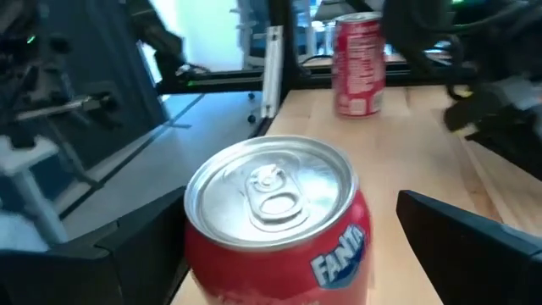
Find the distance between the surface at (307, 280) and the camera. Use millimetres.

about 73 mm

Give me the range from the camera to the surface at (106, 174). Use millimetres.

about 1931 mm

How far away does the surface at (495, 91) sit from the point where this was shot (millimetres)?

about 201 mm

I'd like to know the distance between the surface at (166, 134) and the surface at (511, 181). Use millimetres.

about 2430 mm

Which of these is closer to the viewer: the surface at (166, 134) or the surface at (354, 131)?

the surface at (354, 131)

